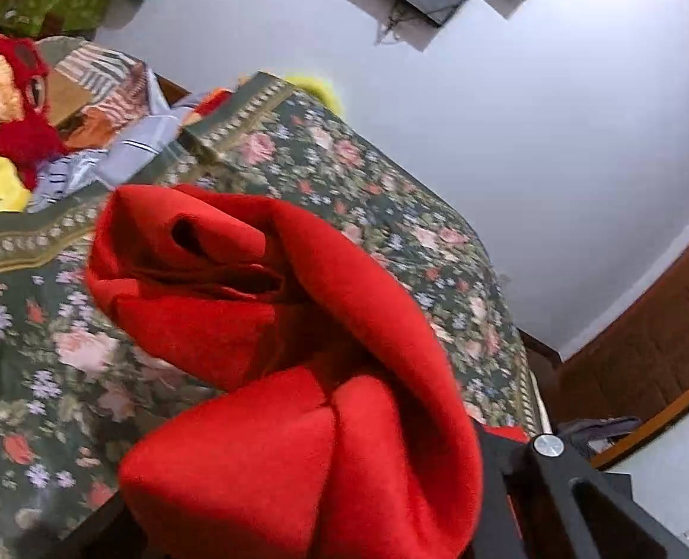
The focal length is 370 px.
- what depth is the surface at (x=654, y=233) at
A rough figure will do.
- The surface at (x=654, y=233) lies at roughly 151 centimetres from the camera.
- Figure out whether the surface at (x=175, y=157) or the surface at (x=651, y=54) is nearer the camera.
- Measured from the camera, the closer of the surface at (x=651, y=54) and the surface at (x=175, y=157) is the surface at (x=175, y=157).
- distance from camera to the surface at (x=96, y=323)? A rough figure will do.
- From the lens, the surface at (x=96, y=323) is about 27 centimetres away.
